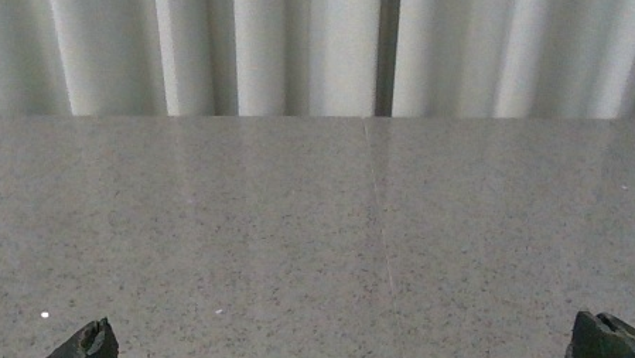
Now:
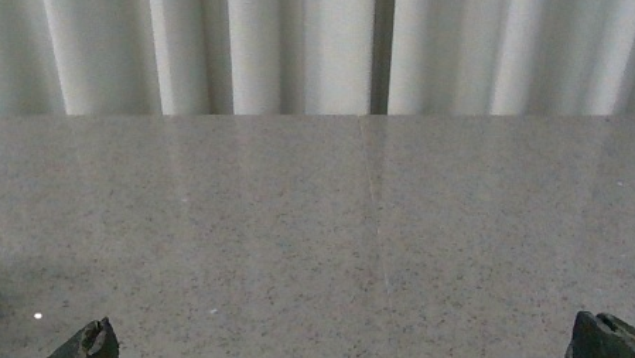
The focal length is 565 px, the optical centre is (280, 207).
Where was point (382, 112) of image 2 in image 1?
[386, 114]
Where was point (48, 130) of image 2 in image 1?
[54, 130]
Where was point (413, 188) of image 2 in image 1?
[418, 190]
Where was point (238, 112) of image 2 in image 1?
[243, 113]
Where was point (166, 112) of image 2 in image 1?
[171, 113]
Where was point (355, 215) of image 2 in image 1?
[360, 217]
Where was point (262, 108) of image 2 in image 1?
[267, 109]
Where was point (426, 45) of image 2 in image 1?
[431, 48]
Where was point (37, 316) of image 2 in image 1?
[44, 315]
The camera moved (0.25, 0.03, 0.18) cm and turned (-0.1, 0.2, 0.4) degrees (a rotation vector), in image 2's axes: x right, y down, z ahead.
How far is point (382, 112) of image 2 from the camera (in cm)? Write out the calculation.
Same point in image 1: (386, 114)
Lens distortion: small
Without the rotation = (386, 114) rotated by (0.1, -0.2, -0.4) degrees = (383, 112)
Shift in x = 383 - 382 = 1 px, too small to triangulate
Depth by eye: about 66.4 cm
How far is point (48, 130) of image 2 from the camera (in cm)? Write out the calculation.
Same point in image 1: (54, 130)
Lens distortion: small
Without the rotation = (54, 130) rotated by (0.1, -0.2, -0.4) degrees = (51, 130)
Shift in x = 51 - 48 = 3 px, too small to triangulate
Depth by eye: about 60.9 cm
